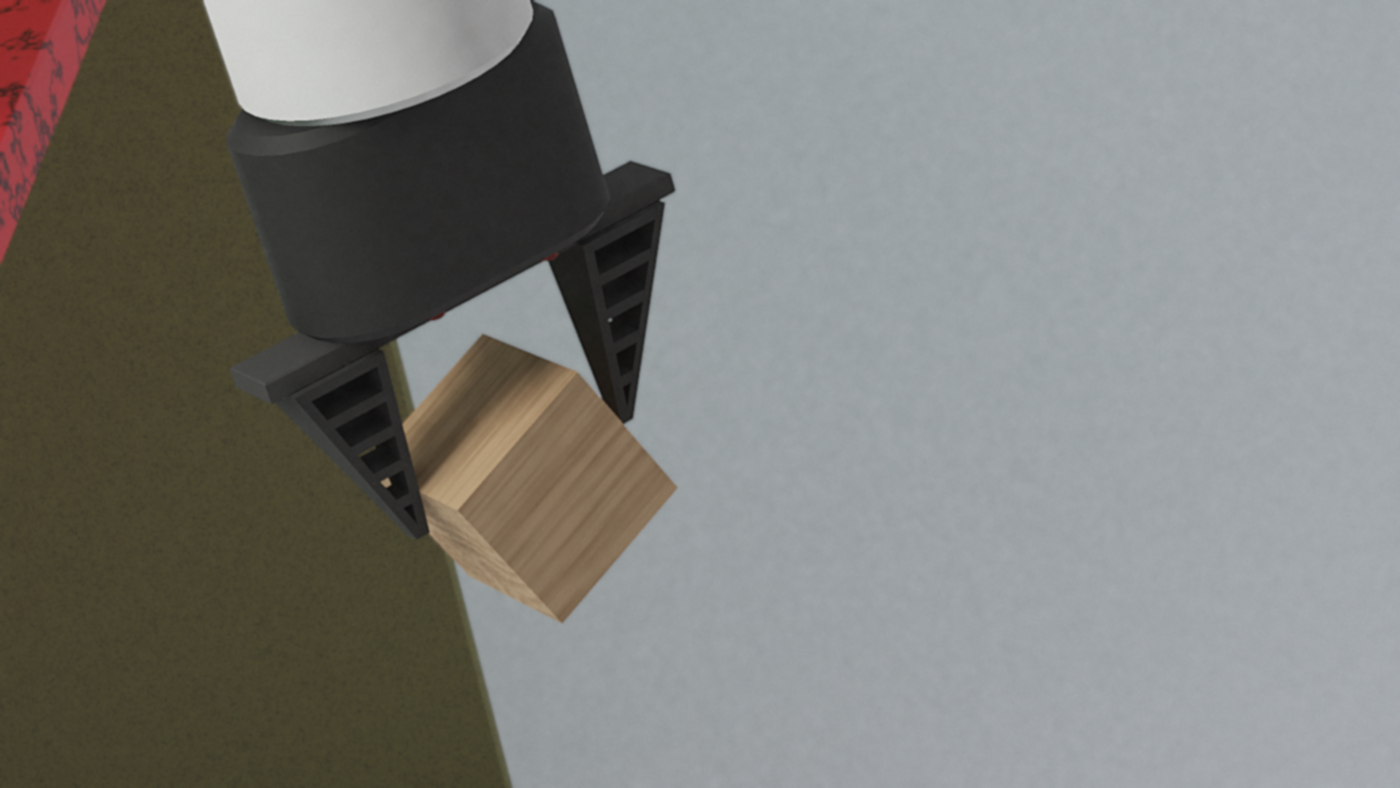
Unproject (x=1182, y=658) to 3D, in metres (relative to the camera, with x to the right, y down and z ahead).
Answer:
(0.304, 0.167, 2.324)

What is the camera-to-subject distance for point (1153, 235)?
9.216 ft

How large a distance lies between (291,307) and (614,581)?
5.371 feet

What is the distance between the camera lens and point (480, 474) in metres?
0.913

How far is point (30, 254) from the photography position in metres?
2.094

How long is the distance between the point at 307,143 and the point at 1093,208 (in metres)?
2.038

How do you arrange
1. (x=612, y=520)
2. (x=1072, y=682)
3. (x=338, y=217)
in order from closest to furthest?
(x=338, y=217) < (x=612, y=520) < (x=1072, y=682)

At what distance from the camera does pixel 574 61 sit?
3285 mm

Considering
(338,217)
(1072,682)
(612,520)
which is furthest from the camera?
(1072,682)

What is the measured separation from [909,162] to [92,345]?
1025 millimetres

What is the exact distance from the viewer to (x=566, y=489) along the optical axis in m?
0.925

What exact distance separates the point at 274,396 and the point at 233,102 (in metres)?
1.176

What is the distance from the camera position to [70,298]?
2107 mm

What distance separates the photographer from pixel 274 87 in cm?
86.7

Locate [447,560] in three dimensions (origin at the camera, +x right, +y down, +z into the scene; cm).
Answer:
(-15.0, 9.9, 219.3)

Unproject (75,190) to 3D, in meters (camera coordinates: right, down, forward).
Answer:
(-0.351, -0.114, 2.072)

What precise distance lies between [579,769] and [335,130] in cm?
150.3

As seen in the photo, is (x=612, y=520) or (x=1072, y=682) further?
(x=1072, y=682)

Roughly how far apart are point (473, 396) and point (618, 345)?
0.040 m

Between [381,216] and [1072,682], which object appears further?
[1072,682]

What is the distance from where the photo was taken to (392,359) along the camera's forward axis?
6.962 ft

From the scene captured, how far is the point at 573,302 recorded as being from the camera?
3.101 ft
